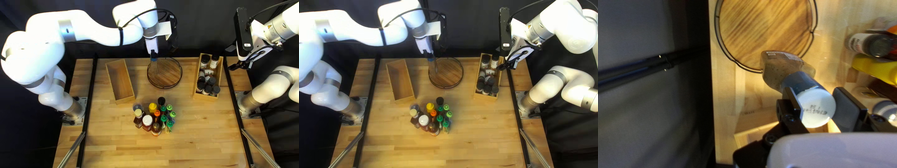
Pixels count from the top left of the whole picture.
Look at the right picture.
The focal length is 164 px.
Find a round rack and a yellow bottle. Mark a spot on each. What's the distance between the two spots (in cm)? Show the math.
Round rack: pixel (766, 28), depth ~ 41.0 cm
Yellow bottle: pixel (875, 66), depth ~ 35.1 cm
Gap across the image ~ 25.0 cm
Depth gap = 41.0 - 35.1 = 5.9 cm
Straight-line distance = sqrt(gap across the image**2 + depth gap**2) = sqrt(25.0**2 + 5.9**2) = 25.7 cm
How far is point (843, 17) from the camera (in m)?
0.407
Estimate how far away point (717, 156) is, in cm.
60.0
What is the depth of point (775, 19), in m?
0.401
